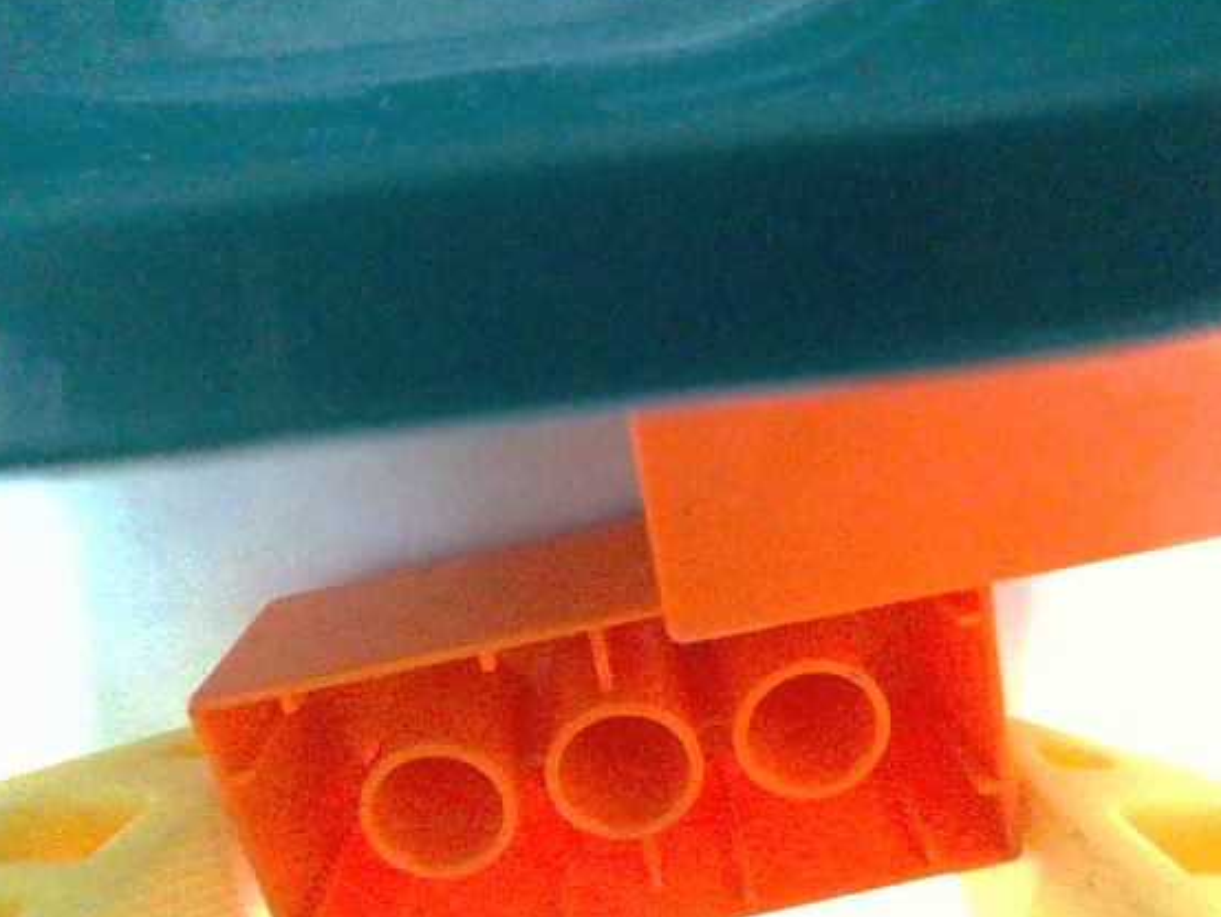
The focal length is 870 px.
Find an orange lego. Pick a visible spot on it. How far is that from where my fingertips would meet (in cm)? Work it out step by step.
Where the fingertips would meet: pixel (636, 751), depth ≈ 9.4 cm
Orange lego: pixel (470, 757), depth ≈ 7.0 cm
Forward = object depth − fingertip depth = 7.0 − 9.4 = -2.4 cm
Right of the fingertips ≈ -1.4 cm
Down from the fingertips ≈ -0.8 cm
Straight-line distance = √(forward² + right² + down²) = √((-2.4)² + (-1.4)² + (-0.8)²) = 2.9 cm
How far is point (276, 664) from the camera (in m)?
0.073
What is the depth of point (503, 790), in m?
0.071
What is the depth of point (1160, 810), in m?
0.071
